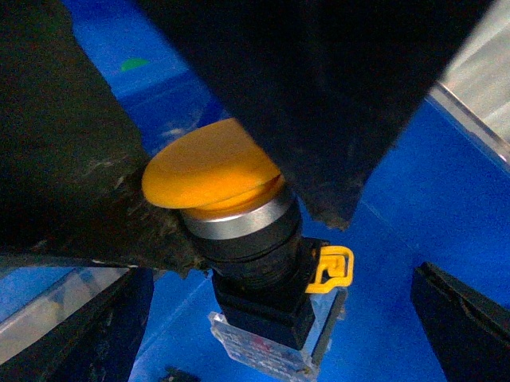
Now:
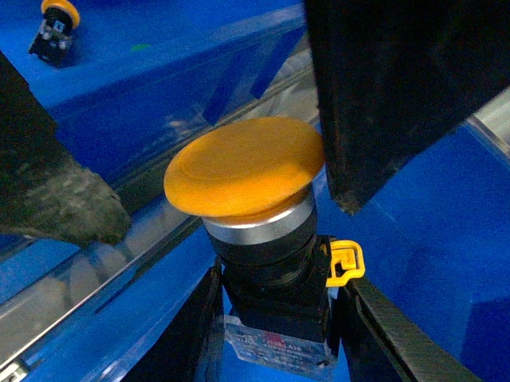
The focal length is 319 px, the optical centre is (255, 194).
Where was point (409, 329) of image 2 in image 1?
on the gripper
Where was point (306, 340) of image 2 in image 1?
on the gripper
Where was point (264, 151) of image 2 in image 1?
moved
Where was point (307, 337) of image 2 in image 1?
on the gripper
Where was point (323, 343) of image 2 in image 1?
on the gripper
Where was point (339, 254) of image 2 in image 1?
on the gripper
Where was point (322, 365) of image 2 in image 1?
on the gripper
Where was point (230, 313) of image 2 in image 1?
on the gripper
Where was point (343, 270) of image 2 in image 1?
on the gripper
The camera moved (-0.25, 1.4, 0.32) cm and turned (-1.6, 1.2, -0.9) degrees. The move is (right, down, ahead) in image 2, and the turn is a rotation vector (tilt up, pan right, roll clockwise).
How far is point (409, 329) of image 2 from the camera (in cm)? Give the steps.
Same point in image 1: it moves with the camera, so can't triangulate
Depth: about 6.9 cm
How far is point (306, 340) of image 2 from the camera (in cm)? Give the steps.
Same point in image 1: it moves with the camera, so can't triangulate
Depth: about 8.5 cm
